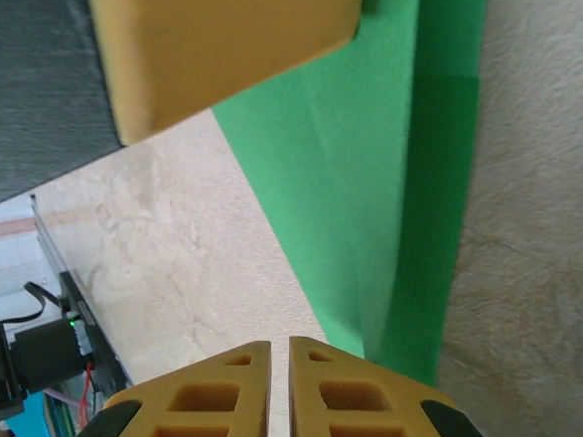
Judging from the image, how far is the paper at [361, 178] from the spot at pixel [232, 219]?
A: 6.8 centimetres
B: 11.2 centimetres

A

At what distance from the camera does the paper at [361, 178] appear?
A: 41.7 centimetres
B: 19.2 centimetres
C: 8.8 centimetres

C

The spot at pixel [280, 164]: more than 20 centimetres from the lens or not?
A: No
B: Yes

A

From the camera's point of view, how much farther is the spot at pixel [80, 222] than the spot at pixel [79, 45]?
A: 114.6 centimetres
B: 16.2 centimetres
C: 31.1 centimetres
D: 59.7 centimetres

C

Give the 3D distance separating the spot at pixel [79, 45] and the spot at pixel [103, 413].
A: 7.8 centimetres
B: 5.4 centimetres

B

Distance of the spot at pixel [97, 336] from the lens?
A: 75.5 centimetres
B: 18.9 centimetres
C: 151.0 centimetres
D: 37.8 centimetres

D

Could you work out the distance between the spot at pixel [97, 336] and the spot at pixel [80, 222]?
A: 11.5 centimetres
B: 7.0 centimetres

A

i need the depth for the spot at pixel [232, 219]
A: 58.2 centimetres
B: 14.4 centimetres
C: 7.2 centimetres
D: 29.0 centimetres

B

